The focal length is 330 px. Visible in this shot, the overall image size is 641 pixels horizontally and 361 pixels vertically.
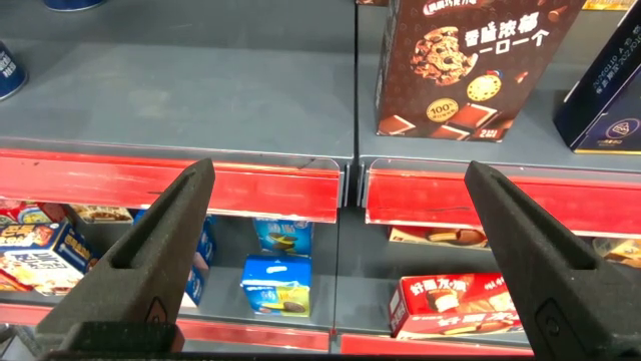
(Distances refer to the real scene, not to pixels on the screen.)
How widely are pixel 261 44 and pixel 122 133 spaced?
15.7cm

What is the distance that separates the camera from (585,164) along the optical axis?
227mm

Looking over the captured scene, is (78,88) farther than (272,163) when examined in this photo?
Yes

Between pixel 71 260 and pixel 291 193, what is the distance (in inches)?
18.18

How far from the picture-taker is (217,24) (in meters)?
0.353

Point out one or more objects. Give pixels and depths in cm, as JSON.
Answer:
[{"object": "brown biscuit box", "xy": [461, 60], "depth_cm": 19.3}]

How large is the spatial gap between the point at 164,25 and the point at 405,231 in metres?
0.503

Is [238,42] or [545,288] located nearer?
[545,288]

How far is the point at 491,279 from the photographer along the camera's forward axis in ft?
1.605

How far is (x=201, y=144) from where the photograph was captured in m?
0.242

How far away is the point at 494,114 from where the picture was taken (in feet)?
0.726

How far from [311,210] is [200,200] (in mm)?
141

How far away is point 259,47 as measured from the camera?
12.71 inches

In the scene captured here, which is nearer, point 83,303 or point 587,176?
point 83,303

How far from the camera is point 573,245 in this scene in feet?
0.274

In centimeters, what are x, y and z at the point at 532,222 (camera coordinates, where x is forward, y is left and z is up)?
(9.5, -6.2, -1.2)

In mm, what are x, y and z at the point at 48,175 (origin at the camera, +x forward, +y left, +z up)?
(241, 201, 3)

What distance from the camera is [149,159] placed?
237 millimetres
